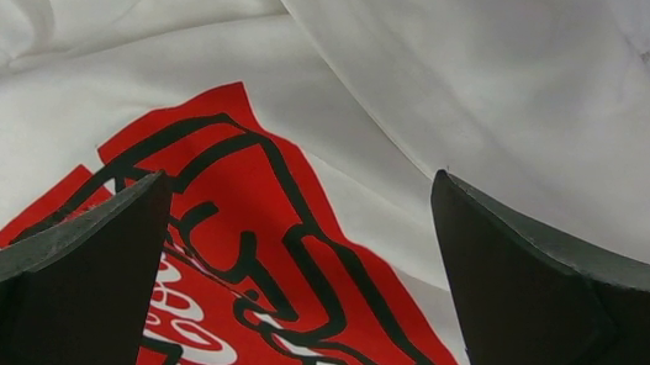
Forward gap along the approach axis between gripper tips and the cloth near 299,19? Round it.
0.08 m.
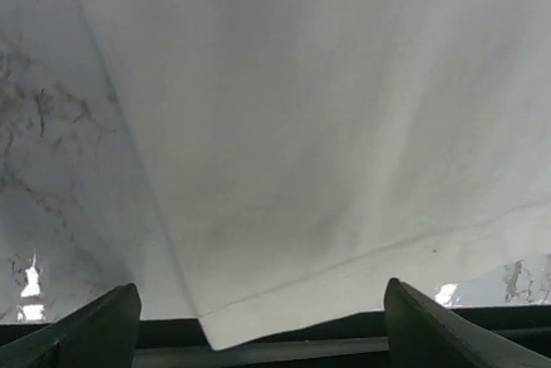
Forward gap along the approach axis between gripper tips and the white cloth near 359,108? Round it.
0.03 m.
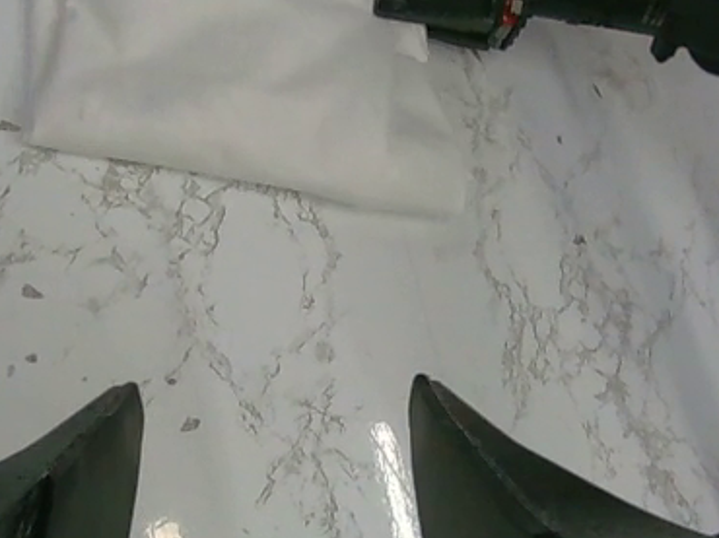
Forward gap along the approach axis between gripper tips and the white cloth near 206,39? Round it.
0.35 m.
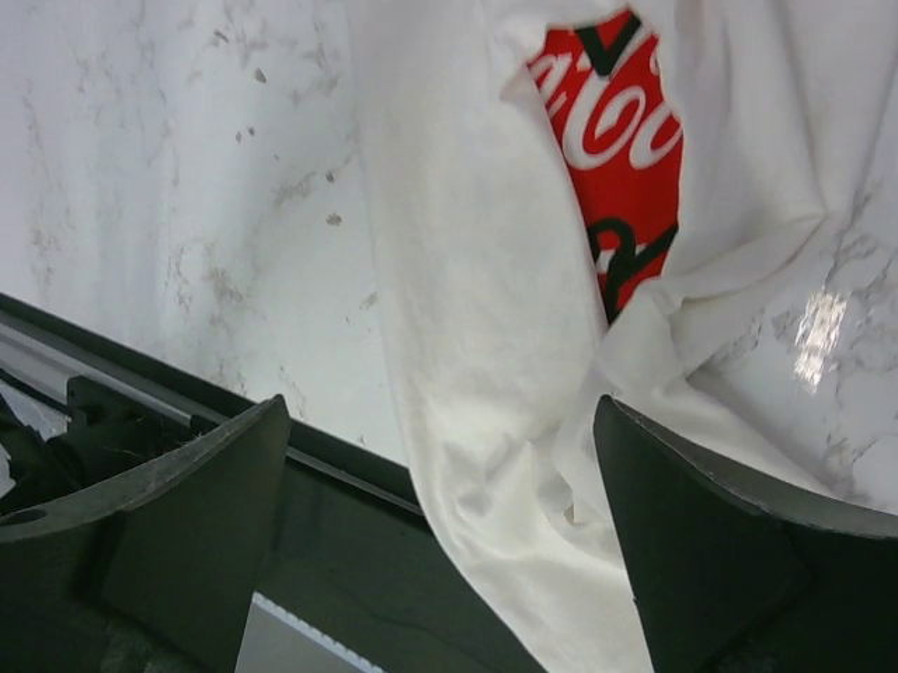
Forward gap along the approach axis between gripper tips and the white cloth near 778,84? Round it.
0.14 m.
